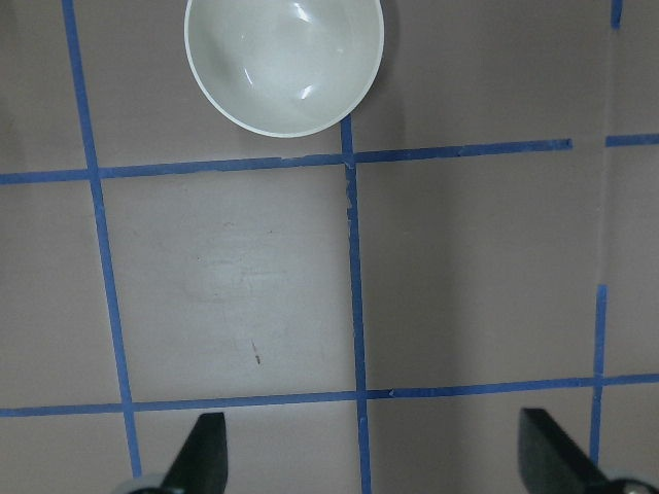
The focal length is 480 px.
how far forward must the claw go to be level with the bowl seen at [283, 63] 11.3 inches
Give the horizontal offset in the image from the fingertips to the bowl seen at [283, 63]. left by 2.3 inches
